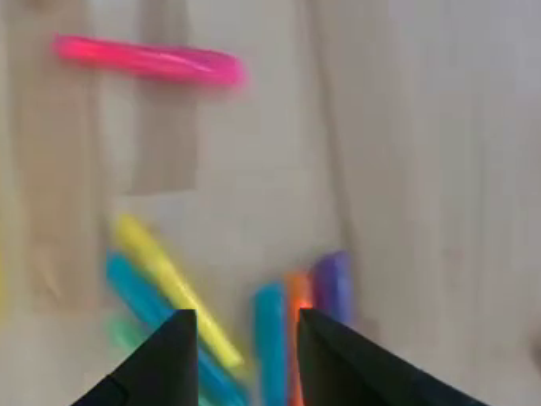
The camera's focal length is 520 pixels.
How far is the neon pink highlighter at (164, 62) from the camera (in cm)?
23.7
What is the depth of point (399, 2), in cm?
21.1
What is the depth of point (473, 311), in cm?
20.7
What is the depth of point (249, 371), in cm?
21.9
